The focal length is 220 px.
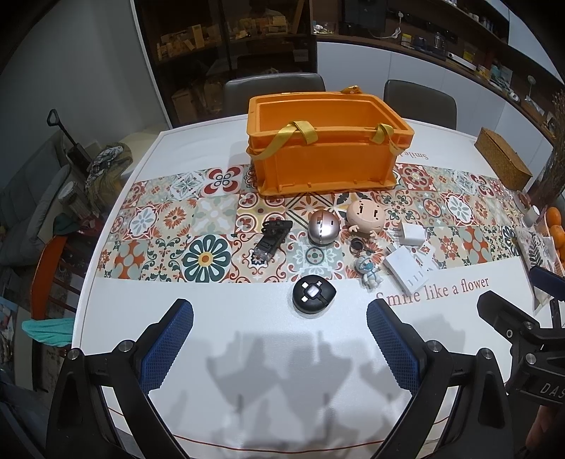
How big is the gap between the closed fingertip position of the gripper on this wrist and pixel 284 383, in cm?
19.6

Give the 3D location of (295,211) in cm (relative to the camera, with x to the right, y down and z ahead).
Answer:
(2.8, -5.4, 40.0)

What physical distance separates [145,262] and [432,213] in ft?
1.94

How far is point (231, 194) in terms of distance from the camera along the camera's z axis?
437 millimetres

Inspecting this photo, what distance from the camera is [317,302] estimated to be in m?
0.28

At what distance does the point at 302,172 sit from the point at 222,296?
25.6 cm

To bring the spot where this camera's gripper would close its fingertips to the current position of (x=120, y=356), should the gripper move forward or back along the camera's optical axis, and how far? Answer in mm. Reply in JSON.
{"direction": "back", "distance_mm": 73}

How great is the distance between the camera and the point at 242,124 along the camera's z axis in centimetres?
61.1

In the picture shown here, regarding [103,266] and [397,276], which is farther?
[103,266]

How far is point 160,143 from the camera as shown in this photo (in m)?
0.61

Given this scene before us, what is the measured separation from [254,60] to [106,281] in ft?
4.72

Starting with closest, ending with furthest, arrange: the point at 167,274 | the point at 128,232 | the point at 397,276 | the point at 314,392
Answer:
the point at 314,392 → the point at 397,276 → the point at 167,274 → the point at 128,232

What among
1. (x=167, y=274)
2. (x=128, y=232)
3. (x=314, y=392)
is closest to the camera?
(x=314, y=392)

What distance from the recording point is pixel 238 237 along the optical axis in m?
0.38

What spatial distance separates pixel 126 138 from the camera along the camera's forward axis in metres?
1.28

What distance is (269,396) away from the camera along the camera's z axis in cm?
23.7

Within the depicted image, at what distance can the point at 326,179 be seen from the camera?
405 mm

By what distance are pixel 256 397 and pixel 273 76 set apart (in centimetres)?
87.9

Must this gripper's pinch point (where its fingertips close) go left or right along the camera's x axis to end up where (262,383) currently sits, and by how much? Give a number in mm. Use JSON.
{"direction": "left", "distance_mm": 24}

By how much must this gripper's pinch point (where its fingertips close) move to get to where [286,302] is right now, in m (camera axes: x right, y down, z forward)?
(0.010, 0.056, 0.179)

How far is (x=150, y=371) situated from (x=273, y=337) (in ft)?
0.79

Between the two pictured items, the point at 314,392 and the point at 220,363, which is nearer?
the point at 314,392

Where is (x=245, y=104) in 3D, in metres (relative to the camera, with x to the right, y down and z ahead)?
(-0.123, -0.488, 0.666)

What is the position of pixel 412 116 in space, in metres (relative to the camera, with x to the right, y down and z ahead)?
(0.505, -0.472, 0.614)

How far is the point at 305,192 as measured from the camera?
423 millimetres

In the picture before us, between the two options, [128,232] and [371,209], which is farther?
[128,232]

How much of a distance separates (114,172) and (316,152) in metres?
1.24
